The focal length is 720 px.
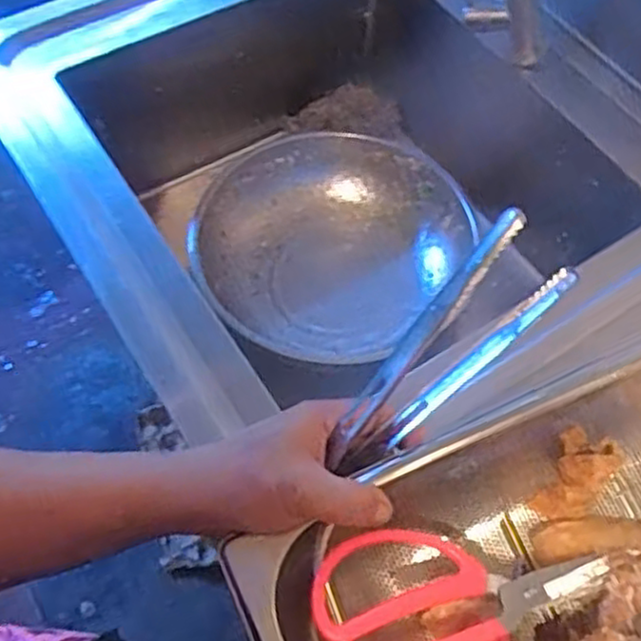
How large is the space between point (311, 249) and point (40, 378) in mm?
813

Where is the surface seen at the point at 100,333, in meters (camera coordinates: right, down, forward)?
(-0.437, 0.025, 1.474)

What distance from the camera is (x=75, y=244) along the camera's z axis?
2.075ft

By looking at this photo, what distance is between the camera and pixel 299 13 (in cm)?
82.7

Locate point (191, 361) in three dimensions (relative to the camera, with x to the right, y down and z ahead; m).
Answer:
(-0.108, 0.035, 0.624)

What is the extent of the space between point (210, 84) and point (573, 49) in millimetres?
409

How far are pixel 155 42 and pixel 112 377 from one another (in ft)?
2.667

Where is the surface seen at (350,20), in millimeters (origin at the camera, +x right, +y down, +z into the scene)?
(38, -362, 858)

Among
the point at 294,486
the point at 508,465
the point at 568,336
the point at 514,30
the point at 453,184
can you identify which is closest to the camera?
the point at 294,486

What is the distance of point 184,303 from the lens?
61.2 centimetres

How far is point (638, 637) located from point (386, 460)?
0.526 ft

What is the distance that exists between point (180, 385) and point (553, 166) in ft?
1.451

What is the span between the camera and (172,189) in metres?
0.909

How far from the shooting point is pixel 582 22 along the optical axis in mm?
727

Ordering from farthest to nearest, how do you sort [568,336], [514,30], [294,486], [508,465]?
1. [514,30]
2. [568,336]
3. [508,465]
4. [294,486]

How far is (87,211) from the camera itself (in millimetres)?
646

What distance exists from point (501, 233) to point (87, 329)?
4.142 ft

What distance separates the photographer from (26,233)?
5.383 ft

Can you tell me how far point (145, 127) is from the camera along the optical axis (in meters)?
0.851

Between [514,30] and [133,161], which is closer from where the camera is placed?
[514,30]

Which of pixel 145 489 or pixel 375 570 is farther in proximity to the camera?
pixel 375 570

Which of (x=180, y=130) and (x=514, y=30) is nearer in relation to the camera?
(x=514, y=30)

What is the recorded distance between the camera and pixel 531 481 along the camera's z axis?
1.404ft
